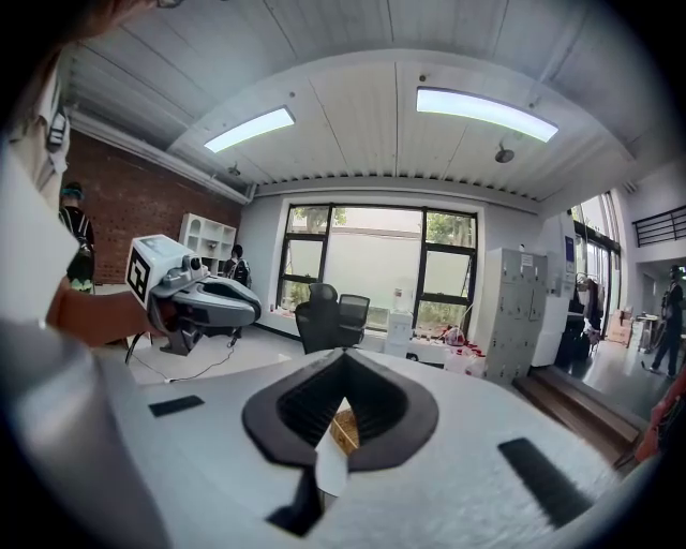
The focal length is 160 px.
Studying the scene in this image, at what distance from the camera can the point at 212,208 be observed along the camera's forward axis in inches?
103.22

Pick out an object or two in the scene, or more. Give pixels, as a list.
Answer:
- box [345, 429]

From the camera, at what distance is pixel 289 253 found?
10.945 feet

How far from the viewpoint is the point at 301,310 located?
1121 mm

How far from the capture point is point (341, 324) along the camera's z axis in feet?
8.013

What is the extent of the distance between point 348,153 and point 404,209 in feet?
4.524

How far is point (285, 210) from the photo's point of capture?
321.3 centimetres

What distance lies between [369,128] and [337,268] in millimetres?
2253

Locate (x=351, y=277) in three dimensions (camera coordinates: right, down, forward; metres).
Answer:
(0.133, 0.132, 2.945)

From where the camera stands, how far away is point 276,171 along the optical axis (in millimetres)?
2585

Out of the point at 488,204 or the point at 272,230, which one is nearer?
the point at 488,204

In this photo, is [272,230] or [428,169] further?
[272,230]

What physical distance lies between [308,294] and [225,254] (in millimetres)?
1923

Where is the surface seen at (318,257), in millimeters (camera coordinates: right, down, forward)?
(-490, -238, 3148)

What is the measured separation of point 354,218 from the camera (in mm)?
3009

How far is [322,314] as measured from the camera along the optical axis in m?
1.303

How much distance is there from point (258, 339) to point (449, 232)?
3.860m

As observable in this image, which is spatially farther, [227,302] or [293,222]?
[293,222]
